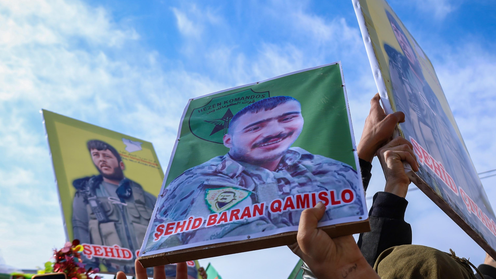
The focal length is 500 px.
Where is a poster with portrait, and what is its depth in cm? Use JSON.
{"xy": [259, 168], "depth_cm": 93.5}
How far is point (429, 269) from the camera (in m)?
0.831
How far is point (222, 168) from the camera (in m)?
0.981
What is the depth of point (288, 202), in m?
0.842
